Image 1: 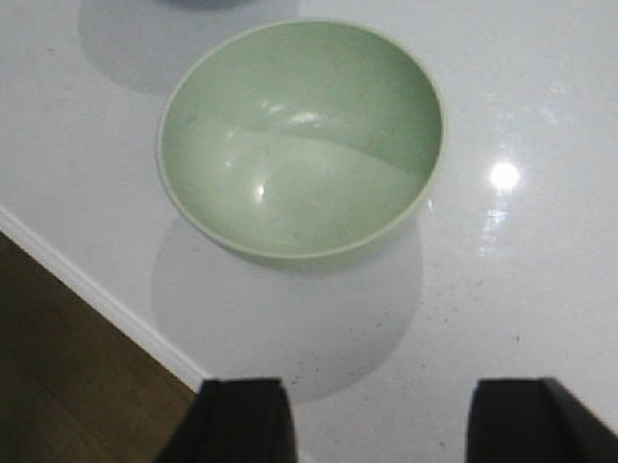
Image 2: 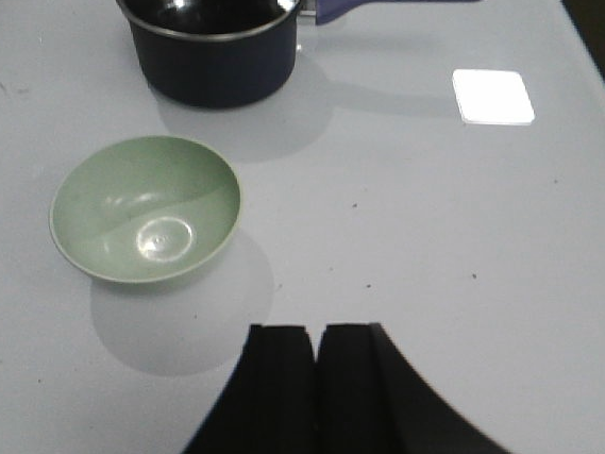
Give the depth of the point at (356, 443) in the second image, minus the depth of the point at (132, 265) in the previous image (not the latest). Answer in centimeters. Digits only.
-30.2
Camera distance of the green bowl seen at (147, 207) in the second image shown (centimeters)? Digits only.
45.4
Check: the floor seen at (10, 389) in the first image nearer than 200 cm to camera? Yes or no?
Yes
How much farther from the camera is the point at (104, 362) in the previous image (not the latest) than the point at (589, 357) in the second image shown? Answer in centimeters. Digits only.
76.8
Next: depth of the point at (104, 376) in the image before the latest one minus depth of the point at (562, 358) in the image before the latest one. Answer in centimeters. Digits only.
81.8
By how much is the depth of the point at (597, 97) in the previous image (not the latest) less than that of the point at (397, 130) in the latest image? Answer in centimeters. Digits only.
12.0
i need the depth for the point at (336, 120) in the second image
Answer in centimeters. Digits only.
52.5
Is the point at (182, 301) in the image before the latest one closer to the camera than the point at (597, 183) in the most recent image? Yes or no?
Yes
